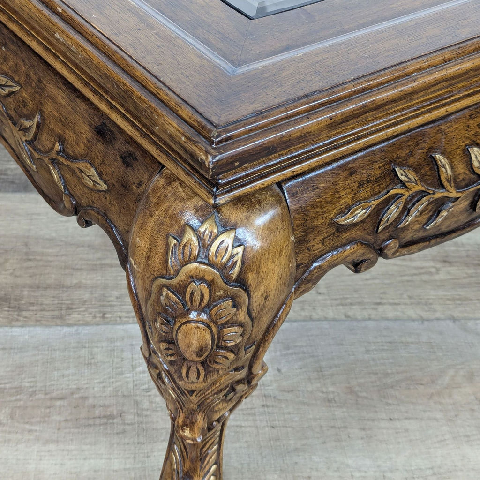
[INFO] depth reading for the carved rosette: 66.2 cm
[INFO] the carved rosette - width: 5.9 cm
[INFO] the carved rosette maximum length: 10.5 cm
